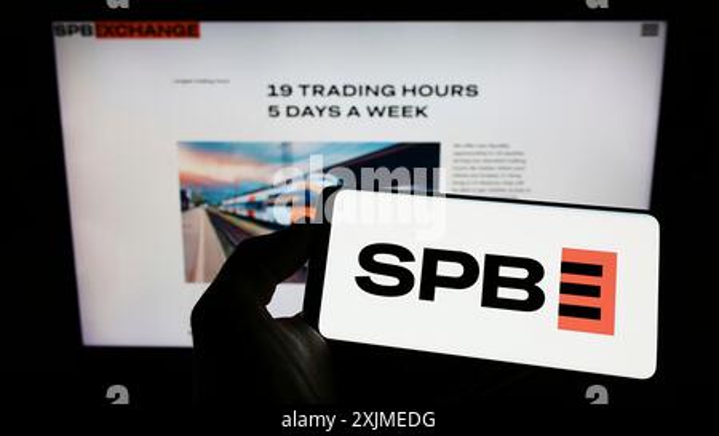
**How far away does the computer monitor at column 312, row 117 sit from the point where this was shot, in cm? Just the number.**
59.5

